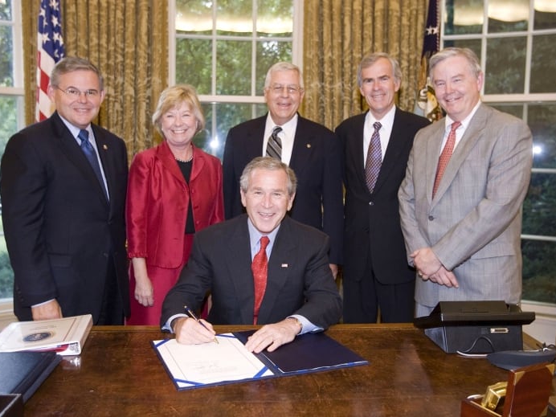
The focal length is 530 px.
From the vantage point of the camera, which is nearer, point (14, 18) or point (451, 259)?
point (451, 259)

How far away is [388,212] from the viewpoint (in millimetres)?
2786

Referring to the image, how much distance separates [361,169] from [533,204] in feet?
7.95

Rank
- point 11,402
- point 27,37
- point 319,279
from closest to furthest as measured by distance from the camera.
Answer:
point 11,402, point 319,279, point 27,37

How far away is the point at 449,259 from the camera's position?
2.25 m

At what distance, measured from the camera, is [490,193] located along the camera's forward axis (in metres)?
2.28

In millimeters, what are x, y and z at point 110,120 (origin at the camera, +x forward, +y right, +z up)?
(4236, -1344, 703)

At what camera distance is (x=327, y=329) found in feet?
6.14

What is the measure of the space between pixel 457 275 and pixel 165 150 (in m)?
1.53

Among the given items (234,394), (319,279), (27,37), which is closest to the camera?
(234,394)

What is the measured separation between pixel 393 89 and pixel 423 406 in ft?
6.48

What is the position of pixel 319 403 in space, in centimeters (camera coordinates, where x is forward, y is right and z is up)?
(129, 10, -48)

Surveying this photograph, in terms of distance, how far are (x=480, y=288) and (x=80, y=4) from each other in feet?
11.6

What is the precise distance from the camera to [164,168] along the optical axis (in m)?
2.66

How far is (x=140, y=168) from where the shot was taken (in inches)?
104

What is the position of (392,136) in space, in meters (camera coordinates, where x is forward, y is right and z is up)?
(2.84, 0.61, 0.39)

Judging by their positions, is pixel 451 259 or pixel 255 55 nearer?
pixel 451 259

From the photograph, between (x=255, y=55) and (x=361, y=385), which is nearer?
(x=361, y=385)

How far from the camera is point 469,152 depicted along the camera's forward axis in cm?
231

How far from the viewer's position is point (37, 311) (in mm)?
2217

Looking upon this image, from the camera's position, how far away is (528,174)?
232cm

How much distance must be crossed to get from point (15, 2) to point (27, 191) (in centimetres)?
269

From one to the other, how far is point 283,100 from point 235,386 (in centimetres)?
187
